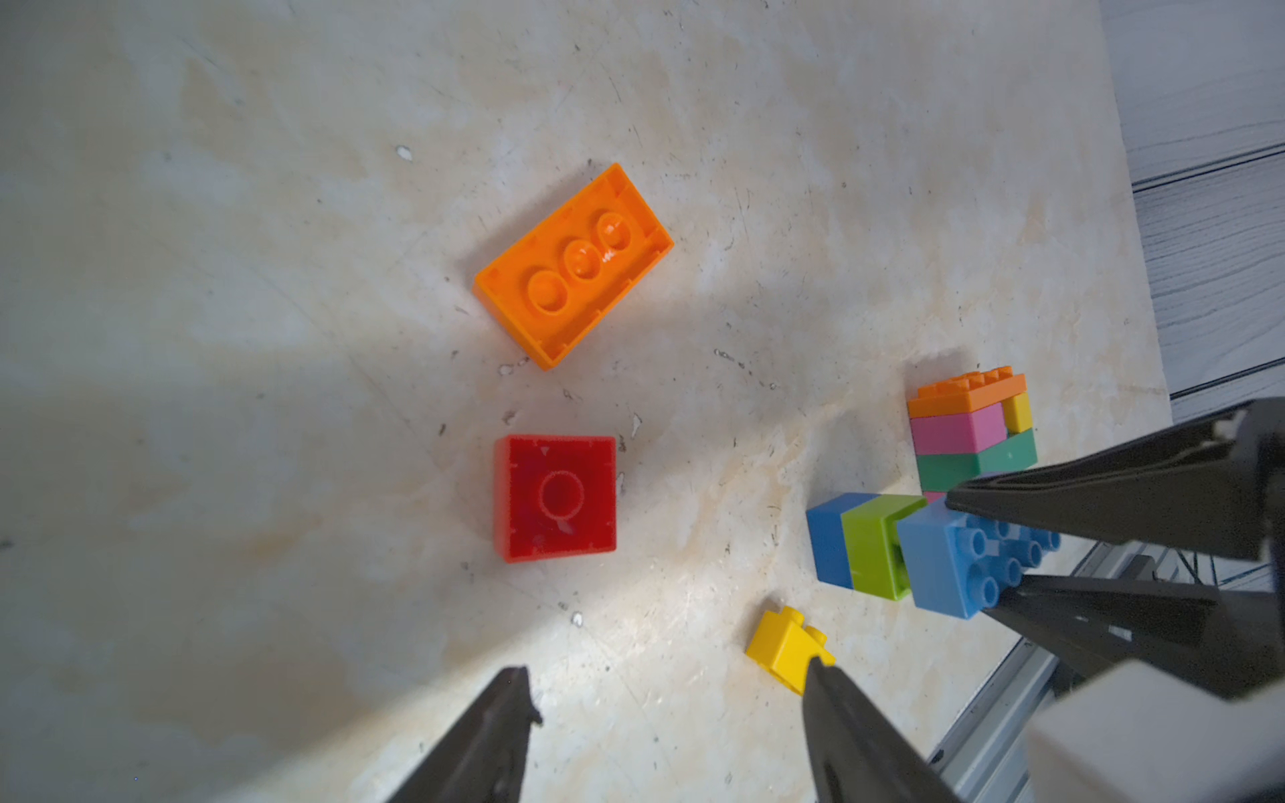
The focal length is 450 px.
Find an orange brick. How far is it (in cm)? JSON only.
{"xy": [569, 272], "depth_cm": 13.8}
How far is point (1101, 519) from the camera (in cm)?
11.8
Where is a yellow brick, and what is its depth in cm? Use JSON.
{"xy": [787, 645], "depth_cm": 17.1}
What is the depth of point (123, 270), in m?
0.10
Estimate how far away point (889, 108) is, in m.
0.25
